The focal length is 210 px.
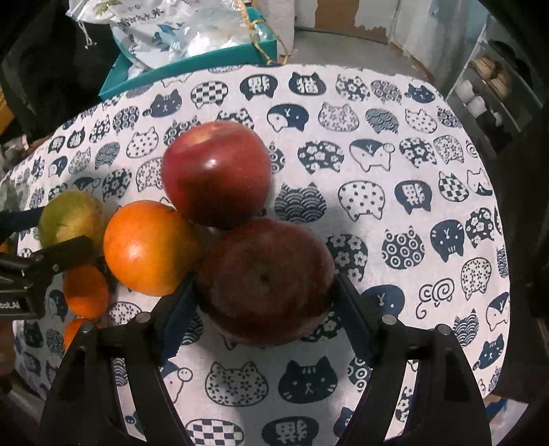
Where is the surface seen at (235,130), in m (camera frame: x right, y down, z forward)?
(-0.017, -0.053, 0.114)

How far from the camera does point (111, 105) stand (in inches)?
7.50

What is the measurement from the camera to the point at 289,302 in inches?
3.54

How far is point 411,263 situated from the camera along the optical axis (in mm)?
136

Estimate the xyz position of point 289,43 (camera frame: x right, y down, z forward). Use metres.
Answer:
(0.113, -0.851, 0.741)

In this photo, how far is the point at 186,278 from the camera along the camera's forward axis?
0.103 meters

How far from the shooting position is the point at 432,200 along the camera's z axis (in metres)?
0.146

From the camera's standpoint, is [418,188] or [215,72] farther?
[215,72]

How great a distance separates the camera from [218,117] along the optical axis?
0.188 m

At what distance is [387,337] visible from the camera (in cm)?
6.0

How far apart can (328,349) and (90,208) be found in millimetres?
205

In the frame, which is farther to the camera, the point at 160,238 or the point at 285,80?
the point at 285,80

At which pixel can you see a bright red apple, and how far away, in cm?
(216,178), 10.9 cm

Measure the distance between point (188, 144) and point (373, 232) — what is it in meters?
0.143

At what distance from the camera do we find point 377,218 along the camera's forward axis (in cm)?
15.3

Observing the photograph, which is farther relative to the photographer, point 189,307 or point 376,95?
point 376,95

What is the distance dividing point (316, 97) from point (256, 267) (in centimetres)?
18.1

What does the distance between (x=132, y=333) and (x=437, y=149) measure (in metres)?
0.275

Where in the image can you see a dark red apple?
[264,281]
